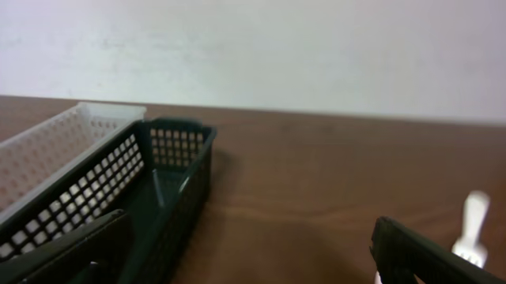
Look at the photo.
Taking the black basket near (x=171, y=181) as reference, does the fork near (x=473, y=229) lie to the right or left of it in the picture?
right

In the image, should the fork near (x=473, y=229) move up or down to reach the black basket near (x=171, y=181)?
up

